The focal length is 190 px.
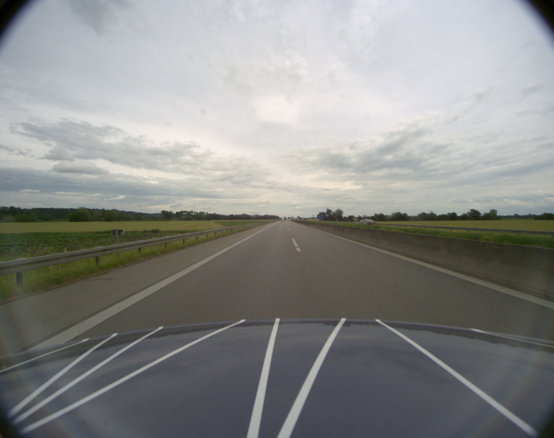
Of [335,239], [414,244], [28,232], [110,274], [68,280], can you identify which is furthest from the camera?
[28,232]

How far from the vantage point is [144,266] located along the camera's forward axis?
7.55m

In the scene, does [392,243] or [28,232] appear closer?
[392,243]

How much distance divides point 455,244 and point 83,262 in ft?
36.3

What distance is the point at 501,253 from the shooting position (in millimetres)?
4482

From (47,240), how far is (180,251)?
40.2 metres

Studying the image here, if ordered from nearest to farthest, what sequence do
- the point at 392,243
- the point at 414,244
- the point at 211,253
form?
the point at 414,244
the point at 392,243
the point at 211,253

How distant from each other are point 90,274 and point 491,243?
465 inches

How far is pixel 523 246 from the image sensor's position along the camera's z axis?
15.5 feet

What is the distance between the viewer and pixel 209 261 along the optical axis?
26.3 ft

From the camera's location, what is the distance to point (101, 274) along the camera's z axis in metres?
6.20

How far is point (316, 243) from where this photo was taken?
40.8ft

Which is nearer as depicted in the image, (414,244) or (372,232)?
(414,244)

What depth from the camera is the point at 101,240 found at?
32.2 m

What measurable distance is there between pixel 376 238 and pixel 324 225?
12918 mm

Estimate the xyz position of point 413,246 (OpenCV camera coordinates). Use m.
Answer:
(5.03, 0.95, 7.23)

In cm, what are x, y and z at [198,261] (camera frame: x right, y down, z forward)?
(-329, 164, 800)

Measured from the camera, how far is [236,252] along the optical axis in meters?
9.96

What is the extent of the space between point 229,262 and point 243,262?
624 mm

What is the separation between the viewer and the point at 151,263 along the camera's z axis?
7930 mm

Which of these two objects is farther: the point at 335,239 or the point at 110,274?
the point at 335,239

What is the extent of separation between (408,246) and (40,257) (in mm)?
27769

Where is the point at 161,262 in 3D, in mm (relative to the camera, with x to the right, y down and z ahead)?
(-4869, 1709, 8135)
